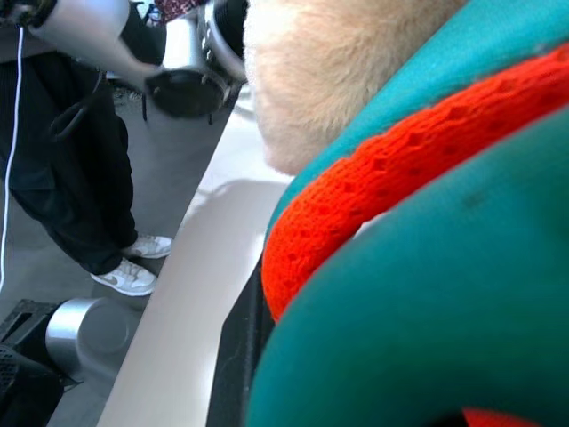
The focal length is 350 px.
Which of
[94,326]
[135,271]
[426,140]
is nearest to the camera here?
[426,140]

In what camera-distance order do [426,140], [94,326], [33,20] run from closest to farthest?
[426,140] < [33,20] < [94,326]

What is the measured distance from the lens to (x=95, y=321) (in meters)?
0.328

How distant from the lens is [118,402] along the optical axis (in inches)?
8.79

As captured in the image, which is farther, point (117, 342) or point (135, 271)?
point (135, 271)

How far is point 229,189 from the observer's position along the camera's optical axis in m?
0.398

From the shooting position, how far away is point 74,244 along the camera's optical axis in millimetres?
902

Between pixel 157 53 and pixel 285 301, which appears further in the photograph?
pixel 157 53

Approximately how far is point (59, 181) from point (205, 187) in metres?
0.583

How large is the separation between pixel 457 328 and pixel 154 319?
0.269 meters

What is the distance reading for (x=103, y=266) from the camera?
0.966m

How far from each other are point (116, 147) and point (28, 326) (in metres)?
0.668

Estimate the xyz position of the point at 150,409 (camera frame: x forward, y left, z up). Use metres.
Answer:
(0.216, 0.081, -0.122)

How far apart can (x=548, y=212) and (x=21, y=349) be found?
36.0 centimetres

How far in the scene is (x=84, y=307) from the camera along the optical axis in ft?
1.056

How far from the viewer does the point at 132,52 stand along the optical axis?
10.61 inches

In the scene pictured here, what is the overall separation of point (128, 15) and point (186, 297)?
0.222m

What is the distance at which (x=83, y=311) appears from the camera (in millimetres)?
318

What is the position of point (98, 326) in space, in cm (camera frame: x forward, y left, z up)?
(33.1, 17.3, -10.7)

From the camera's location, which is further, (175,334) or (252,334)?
(175,334)

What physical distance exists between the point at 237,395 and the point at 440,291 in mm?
37

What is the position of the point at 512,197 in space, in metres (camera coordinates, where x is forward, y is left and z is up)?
(0.044, -0.030, 0.002)

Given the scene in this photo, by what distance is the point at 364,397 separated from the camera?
54 millimetres
